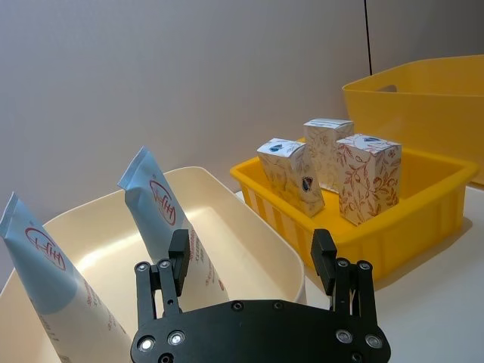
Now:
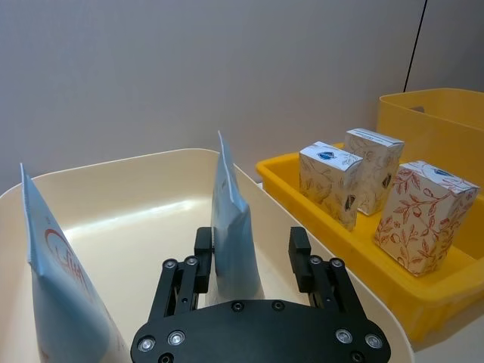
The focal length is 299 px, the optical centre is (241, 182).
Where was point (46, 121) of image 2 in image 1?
[59, 170]
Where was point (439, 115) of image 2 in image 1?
[414, 88]
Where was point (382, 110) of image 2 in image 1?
[345, 97]
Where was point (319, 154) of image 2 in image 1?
[270, 148]
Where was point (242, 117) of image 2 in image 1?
[217, 133]
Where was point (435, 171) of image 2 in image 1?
[365, 139]
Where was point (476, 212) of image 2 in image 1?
[422, 167]
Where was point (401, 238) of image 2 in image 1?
[355, 205]
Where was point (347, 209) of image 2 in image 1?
[307, 190]
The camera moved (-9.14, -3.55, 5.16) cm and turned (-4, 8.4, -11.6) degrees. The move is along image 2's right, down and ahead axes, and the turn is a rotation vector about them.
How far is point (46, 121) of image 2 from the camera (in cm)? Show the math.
In image 1: (59, 170)
Lens distortion: small
With the camera's turn undone = (59, 170) rotated by (4, -8.4, 11.6) degrees = (0, 101)
Shift in x = 0 - 46 = -46 px
Pixels from centre = 0 - 241 = -241 px
Depth = (focal length × move right - pixels from centre × move ahead) / shift = (299 × (-9.14) - (-241) × 5.16) / (-46) = (-2732.86 - (-1243.56)) / (-46) = -1489.3 / (-46) = 32.4 cm
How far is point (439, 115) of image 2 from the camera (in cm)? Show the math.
In image 1: (414, 88)
Lens distortion: small
With the camera's turn undone = (414, 88) rotated by (4, -8.4, 11.6) degrees = (379, 103)
Shift in x = 379 - 439 = -60 px
Pixels from centre = 379 - 241 = 138 px
Depth = (focal length × move right - pixels from centre × move ahead) / shift = (299 × (-9.14) - 138 × 5.16) / (-60) = (-2732.86 - 712.08) / (-60) = -3444.94 / (-60) = 57.4 cm
